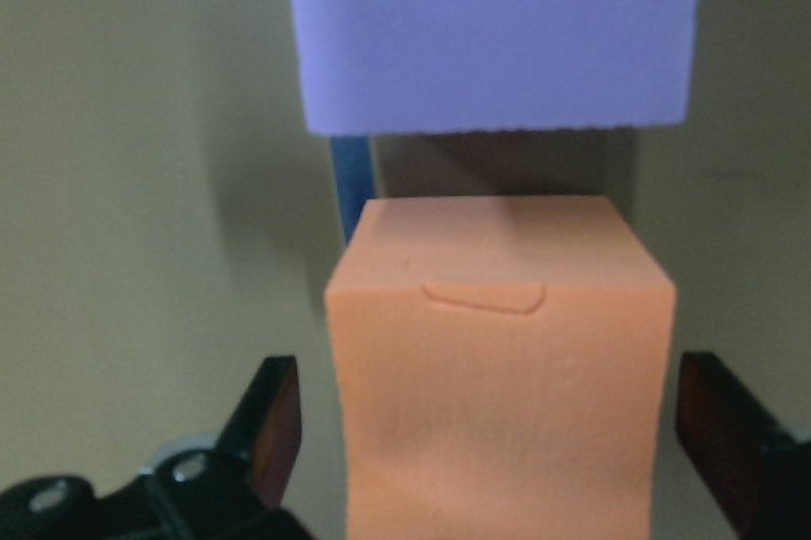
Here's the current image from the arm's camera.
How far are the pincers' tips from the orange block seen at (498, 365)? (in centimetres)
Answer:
That's about 5.0 cm.
